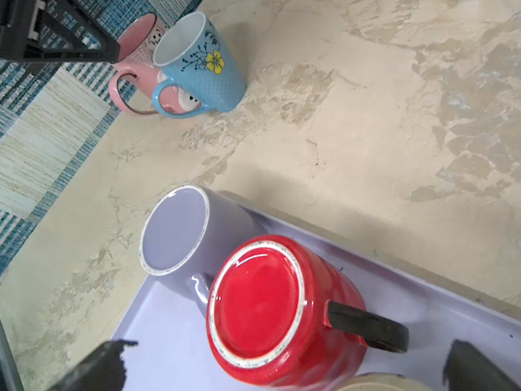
To touch the blue flowered mug near 192,57, would the camera have to travel farther than the red mug near 292,329 is from it?
Yes.
Measuring how far the stubby handle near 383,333 is from the red mug near 292,329, with the tape's end hooked on the stubby handle, which way does the tape run across the photo: left or right?
Left.
If the red mug near 292,329 and the blue flowered mug near 192,57 were packed in a box in reverse order from how the photo shows them, which side would the blue flowered mug near 192,57 be on, left or right?
Right.
From the camera's view, does putting your hand on the right side of the stubby handle and pushing move the stubby handle toward the purple mug near 195,227?
Yes.
Turn the image a quarter turn anticlockwise: which of the red mug near 292,329 or the blue flowered mug near 192,57 is then nearer the left-hand edge?
The blue flowered mug.
Someone says the red mug near 292,329 is farther from the camera than the blue flowered mug near 192,57. Are they right?
No.
